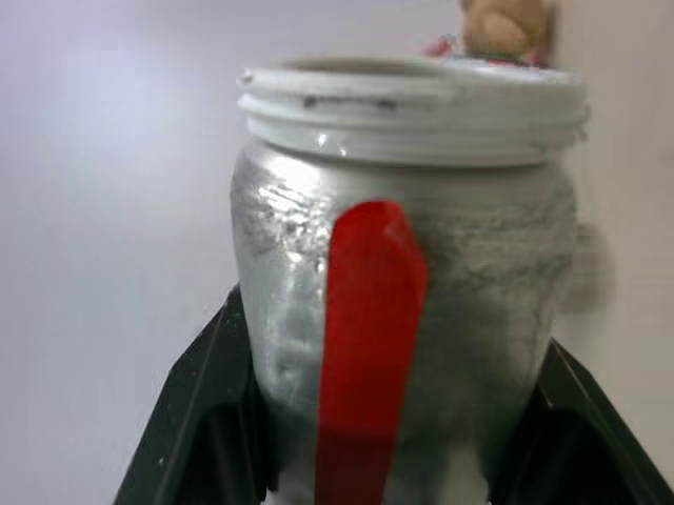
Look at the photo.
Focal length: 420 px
What distance is there between the surface at column 243, row 190 and the surface at column 210, row 381 (centimeters)?
2.8 cm
The surface at column 494, row 348 closer than 10 cm to the lens?
yes
What's the range from the camera to the surface at column 279, row 201 (centimeters)?
5.7 cm
Determine whether the surface at column 320, row 230 is located at a distance greater than 8 cm from the camera.
no
What depth does the camera see the surface at column 276, row 404 at (centimeters)?
6.0 cm
Give me the range from the camera to the surface at column 243, row 190. Report lengths in centimeters.
6.0 cm
The surface at column 434, row 197 — depth (centimeters)?
5.5 cm
